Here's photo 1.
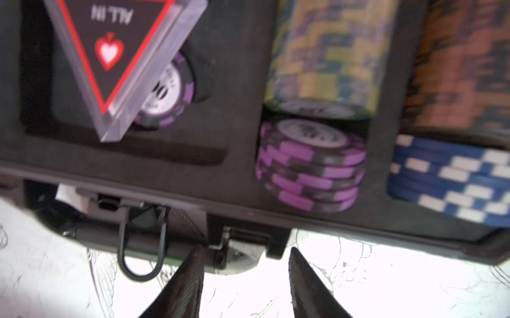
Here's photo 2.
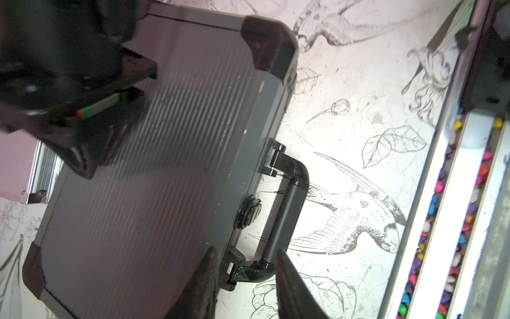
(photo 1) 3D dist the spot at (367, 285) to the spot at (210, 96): 6 inches
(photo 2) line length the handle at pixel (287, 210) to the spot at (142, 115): 7 inches
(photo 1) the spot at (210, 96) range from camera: 4 inches
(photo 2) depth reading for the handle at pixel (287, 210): 8 inches
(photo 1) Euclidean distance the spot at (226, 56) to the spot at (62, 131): 4 inches
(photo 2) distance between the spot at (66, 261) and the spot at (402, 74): 16 inches
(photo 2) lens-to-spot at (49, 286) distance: 7 inches
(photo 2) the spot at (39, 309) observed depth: 12 inches
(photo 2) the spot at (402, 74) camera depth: 8 inches
